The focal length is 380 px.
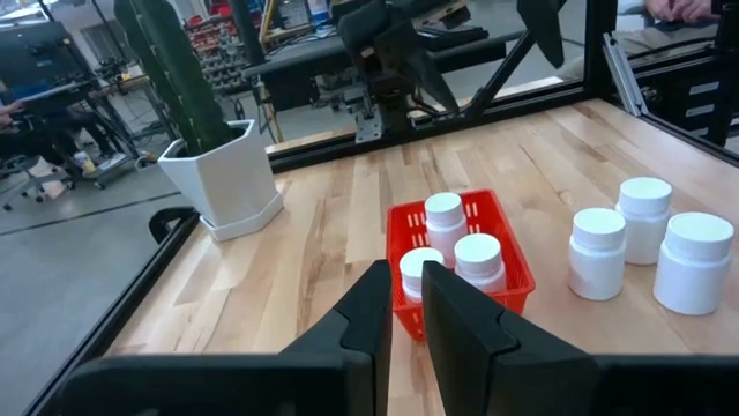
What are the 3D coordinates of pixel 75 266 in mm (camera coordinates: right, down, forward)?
(-1952, 365, 2430)

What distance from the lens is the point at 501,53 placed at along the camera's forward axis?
0.97 m

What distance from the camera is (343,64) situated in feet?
3.15

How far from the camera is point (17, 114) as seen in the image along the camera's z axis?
10.835 feet

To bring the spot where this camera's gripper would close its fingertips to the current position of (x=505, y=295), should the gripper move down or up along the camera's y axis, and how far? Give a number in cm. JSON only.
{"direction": "down", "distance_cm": 4.3}

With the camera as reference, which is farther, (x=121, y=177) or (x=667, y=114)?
(x=121, y=177)

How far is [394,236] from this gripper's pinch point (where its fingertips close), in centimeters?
27.8

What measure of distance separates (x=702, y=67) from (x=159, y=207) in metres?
3.18

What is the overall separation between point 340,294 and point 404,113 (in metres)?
0.39

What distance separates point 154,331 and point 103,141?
13.355 ft

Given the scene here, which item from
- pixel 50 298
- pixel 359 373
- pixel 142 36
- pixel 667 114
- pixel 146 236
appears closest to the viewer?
pixel 359 373

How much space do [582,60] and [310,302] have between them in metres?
0.64

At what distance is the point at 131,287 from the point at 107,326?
67 millimetres

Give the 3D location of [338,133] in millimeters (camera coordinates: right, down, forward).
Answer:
(-70, -160, 778)

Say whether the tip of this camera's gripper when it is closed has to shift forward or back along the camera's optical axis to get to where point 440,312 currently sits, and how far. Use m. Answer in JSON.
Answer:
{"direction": "back", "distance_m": 0.025}

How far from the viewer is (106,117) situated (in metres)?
3.50

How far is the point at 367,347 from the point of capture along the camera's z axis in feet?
0.20

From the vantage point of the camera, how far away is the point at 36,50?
317.4 centimetres

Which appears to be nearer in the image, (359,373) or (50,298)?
(359,373)

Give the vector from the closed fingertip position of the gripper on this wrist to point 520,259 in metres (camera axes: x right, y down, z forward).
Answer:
(0.105, 0.019, 0.181)

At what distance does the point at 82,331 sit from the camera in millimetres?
1829

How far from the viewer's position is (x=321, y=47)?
0.98 m

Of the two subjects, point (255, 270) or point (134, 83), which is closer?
point (255, 270)

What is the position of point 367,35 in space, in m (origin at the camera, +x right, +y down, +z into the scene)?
(-0.004, -0.124, 0.263)

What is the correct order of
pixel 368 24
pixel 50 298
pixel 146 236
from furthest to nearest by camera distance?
pixel 146 236, pixel 50 298, pixel 368 24

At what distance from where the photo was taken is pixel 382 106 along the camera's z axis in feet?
2.21

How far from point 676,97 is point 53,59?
4.36m
